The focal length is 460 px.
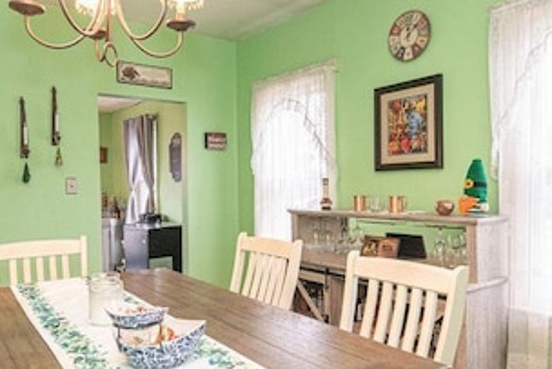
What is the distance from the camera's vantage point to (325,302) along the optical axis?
265cm

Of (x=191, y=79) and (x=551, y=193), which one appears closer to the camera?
(x=551, y=193)

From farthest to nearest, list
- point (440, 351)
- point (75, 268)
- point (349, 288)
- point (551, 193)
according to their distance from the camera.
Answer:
point (75, 268)
point (551, 193)
point (349, 288)
point (440, 351)

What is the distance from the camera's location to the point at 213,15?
360cm

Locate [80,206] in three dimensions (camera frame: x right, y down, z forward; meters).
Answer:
(-1.49, 0.17, 3.41)

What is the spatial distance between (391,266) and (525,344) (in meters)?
1.15

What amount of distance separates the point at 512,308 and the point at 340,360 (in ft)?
4.87

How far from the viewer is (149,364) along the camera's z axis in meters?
1.04

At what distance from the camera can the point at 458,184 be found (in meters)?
2.55

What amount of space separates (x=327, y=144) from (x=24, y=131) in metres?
2.14

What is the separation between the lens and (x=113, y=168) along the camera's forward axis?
6692 millimetres

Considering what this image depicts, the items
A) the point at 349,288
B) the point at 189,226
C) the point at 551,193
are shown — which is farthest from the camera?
the point at 189,226

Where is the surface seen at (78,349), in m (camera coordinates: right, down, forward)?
(-0.52, 0.44, 1.18)

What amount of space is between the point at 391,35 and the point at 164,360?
247 cm

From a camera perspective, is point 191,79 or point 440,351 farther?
point 191,79

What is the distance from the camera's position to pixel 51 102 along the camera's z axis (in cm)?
329

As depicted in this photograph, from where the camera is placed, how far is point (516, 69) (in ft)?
7.39

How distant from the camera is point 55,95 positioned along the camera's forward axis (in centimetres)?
330

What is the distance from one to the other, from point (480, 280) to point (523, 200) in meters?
0.43

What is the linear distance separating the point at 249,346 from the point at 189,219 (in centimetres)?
288

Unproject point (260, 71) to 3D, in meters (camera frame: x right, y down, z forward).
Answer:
(-0.15, -0.97, 3.99)

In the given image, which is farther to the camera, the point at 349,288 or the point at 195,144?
the point at 195,144

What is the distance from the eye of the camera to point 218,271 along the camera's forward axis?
416 centimetres
